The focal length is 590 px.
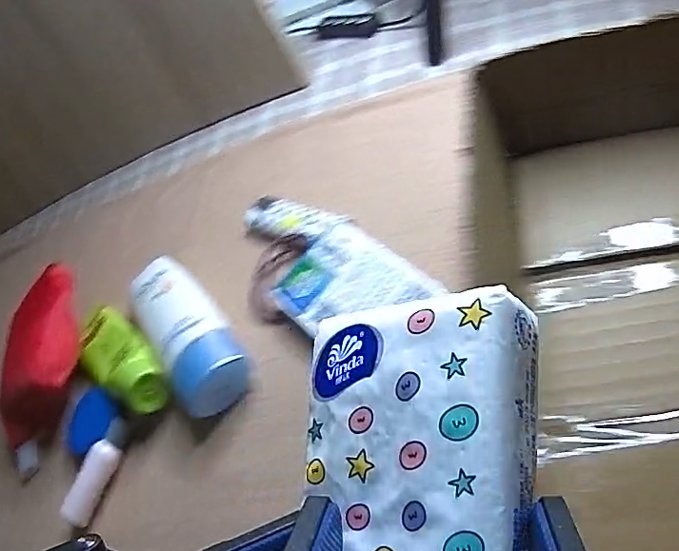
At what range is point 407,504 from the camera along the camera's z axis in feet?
0.343

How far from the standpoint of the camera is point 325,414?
4.88 inches

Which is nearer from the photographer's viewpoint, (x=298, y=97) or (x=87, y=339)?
(x=87, y=339)

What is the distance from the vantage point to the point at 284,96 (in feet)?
1.550

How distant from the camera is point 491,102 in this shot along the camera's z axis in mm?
273

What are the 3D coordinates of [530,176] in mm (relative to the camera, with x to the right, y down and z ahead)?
(94, -52, 282)

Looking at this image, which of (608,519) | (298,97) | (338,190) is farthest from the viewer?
(298,97)

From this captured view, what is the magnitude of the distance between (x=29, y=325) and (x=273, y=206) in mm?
202

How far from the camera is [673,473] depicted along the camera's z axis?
0.175m

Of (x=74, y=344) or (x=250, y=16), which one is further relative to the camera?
(x=250, y=16)

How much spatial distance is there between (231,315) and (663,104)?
0.867ft

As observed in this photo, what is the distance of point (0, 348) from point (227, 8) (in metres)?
0.376

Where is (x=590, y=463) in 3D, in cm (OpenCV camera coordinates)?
(9.2, 6.9, 19.4)

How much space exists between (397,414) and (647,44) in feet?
0.733

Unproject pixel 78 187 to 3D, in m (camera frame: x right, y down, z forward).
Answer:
(-0.292, -0.103, 0.604)

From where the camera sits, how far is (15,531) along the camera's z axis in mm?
358

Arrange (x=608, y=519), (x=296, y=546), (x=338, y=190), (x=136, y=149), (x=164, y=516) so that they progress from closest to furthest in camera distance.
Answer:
1. (x=296, y=546)
2. (x=608, y=519)
3. (x=164, y=516)
4. (x=338, y=190)
5. (x=136, y=149)

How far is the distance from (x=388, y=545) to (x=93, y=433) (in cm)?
29.2

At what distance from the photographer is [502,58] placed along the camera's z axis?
0.255 metres

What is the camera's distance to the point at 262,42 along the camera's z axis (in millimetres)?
438

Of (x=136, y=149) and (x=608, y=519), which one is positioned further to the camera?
(x=136, y=149)

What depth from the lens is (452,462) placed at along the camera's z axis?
10.2 cm

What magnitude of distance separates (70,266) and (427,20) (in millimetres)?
367
